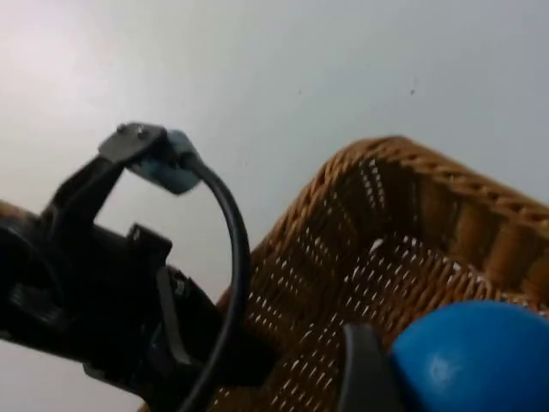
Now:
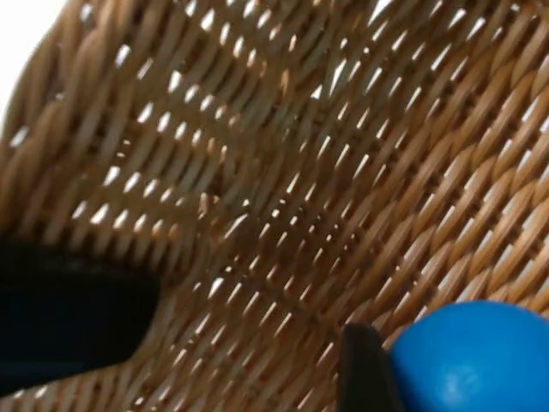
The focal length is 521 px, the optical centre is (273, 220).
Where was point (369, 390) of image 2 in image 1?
on the gripper
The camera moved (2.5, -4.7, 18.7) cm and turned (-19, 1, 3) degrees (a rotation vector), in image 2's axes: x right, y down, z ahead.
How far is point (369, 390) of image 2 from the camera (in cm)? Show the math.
Match in image 1: it moves with the camera, so can't triangulate
Depth by eye ~ 8.7 cm
